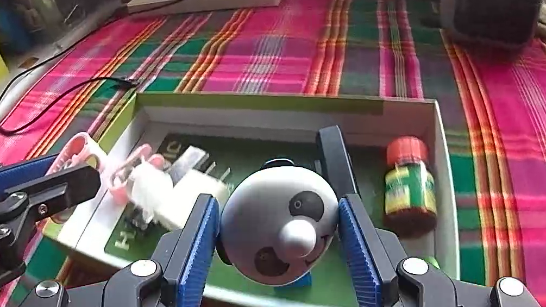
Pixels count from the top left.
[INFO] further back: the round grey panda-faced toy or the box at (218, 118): box
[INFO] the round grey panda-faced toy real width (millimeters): 37
